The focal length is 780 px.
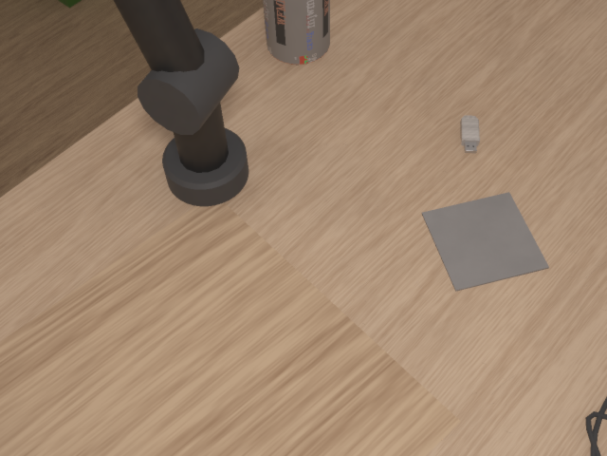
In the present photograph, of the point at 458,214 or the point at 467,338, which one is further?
the point at 458,214

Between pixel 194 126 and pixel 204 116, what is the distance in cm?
1.4

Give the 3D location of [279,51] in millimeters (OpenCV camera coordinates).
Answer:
(-27, -199, 882)

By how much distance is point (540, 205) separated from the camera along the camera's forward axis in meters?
0.768

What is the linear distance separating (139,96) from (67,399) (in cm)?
26.8

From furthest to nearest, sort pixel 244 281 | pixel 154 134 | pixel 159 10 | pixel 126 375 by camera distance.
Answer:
pixel 154 134
pixel 244 281
pixel 126 375
pixel 159 10

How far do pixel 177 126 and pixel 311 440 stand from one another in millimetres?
294

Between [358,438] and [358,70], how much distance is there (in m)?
0.429

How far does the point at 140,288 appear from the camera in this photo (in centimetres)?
72.7

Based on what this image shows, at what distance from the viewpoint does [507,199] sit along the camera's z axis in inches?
30.37

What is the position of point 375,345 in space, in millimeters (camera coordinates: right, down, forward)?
(63, 103, 686)

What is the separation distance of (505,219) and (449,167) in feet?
0.274

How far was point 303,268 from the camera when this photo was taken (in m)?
0.734

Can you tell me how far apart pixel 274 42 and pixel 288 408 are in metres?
0.422

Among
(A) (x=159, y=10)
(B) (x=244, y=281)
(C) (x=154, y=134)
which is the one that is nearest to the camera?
(A) (x=159, y=10)

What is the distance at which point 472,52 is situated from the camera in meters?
0.897

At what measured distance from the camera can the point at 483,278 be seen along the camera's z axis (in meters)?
0.719

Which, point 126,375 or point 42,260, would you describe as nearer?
point 126,375

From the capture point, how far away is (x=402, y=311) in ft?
2.312

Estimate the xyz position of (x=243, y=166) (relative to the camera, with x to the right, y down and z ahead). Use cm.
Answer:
(-5.9, -6.0, 76.8)

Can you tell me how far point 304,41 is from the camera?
33.95 inches

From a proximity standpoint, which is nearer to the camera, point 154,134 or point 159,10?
point 159,10

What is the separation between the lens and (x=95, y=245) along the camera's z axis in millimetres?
757
